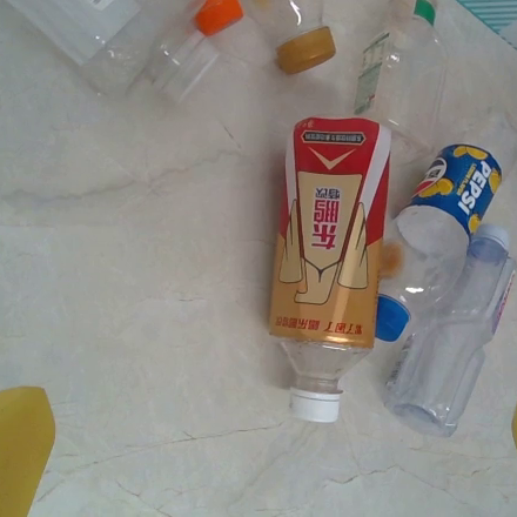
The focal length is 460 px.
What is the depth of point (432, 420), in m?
0.325
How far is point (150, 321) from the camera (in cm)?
26.4
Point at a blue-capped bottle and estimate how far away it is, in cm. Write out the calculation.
Position in the image: (428, 237)
Endpoints: (404, 208), (469, 240)
Size in pixels = sqrt((469 - 404)**2 + (240 - 208)**2) = 72 px
Physical size ~ 5.2 cm
Depth = focal length * physical size / size in pixels = 460 * 5.2 / 72 = 33.2 cm
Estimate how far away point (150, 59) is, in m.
0.240
